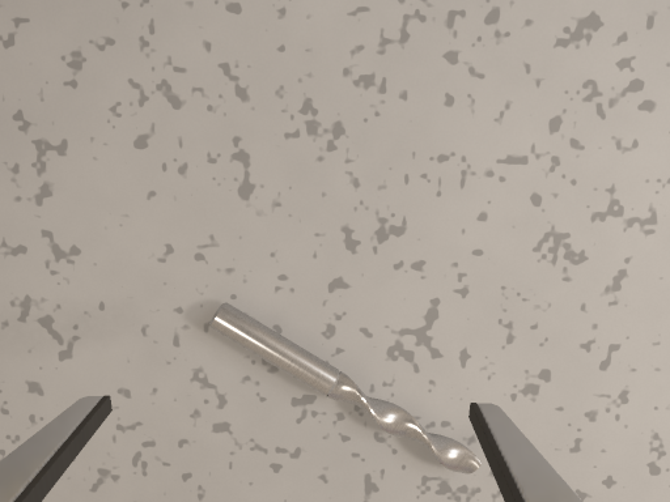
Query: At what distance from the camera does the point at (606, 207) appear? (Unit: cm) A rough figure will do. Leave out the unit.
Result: 18
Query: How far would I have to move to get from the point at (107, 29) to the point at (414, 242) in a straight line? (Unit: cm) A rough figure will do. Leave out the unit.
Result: 14
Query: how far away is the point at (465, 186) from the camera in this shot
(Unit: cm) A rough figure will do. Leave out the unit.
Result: 18
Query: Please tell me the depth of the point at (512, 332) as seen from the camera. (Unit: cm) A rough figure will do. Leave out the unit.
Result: 19
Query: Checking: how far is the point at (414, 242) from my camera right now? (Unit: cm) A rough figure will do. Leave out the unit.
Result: 18
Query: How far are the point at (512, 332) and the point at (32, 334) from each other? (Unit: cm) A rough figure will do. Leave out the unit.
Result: 20
